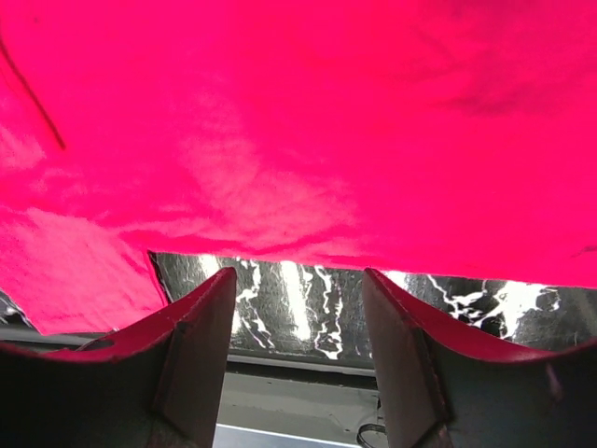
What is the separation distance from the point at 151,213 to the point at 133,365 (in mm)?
213

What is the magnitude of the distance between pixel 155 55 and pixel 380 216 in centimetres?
15.2

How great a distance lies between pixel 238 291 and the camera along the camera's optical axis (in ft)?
0.97

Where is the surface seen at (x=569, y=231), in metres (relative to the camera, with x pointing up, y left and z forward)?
(-0.002, -0.149, 0.201)

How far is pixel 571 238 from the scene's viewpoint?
0.20m

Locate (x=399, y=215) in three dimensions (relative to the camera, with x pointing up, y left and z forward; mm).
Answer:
(8, -58, 218)

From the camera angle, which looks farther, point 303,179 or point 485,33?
point 303,179

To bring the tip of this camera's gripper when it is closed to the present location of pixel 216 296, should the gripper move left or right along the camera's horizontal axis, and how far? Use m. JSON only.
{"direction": "left", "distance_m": 0.025}

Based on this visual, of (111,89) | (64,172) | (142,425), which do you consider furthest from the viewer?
(64,172)

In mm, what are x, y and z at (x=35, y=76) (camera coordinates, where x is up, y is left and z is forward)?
(86, 151, 205)

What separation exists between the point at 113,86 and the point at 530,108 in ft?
0.71

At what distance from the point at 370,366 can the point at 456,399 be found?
0.920 feet

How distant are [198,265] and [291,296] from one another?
77 mm

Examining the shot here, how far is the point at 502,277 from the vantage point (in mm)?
231

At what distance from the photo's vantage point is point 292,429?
16.76 inches

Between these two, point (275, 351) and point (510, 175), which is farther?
point (275, 351)

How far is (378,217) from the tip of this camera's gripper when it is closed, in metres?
0.09

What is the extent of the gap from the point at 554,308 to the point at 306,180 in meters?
0.19

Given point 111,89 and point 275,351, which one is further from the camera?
point 275,351

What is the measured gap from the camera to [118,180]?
0.24m

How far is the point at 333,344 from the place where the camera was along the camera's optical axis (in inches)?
12.36

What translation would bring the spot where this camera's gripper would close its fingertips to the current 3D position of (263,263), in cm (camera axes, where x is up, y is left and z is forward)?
(-0.7, 2.7, 12.0)

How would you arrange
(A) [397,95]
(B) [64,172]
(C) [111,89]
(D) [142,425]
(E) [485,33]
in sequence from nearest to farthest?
(D) [142,425]
(E) [485,33]
(A) [397,95]
(C) [111,89]
(B) [64,172]

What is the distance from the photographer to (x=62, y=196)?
0.861 feet

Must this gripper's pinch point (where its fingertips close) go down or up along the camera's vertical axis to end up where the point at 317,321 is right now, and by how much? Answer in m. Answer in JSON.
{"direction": "down", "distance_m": 0.057}

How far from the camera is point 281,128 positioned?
0.20 metres

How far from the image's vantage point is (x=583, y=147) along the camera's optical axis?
0.17 m
